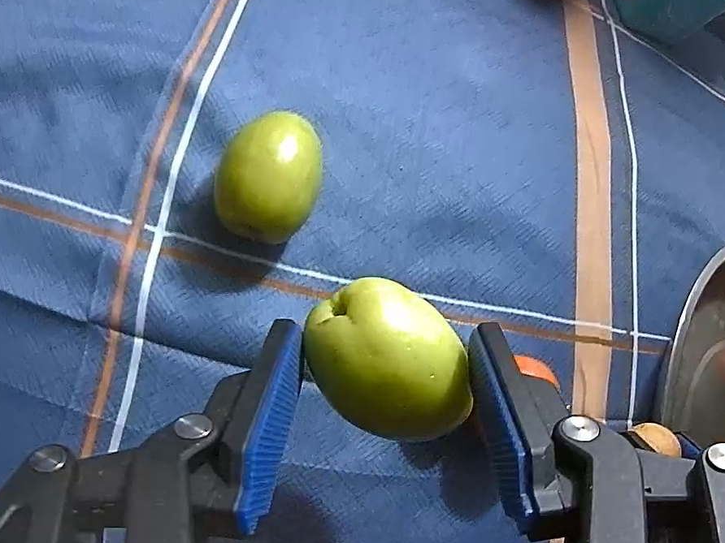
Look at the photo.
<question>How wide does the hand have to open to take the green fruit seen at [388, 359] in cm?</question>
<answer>3.5 cm</answer>
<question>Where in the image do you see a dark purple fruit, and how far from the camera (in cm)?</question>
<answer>can't see any dark purple fruit</answer>
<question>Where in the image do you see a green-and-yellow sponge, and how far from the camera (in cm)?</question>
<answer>no green-and-yellow sponge in this image</answer>
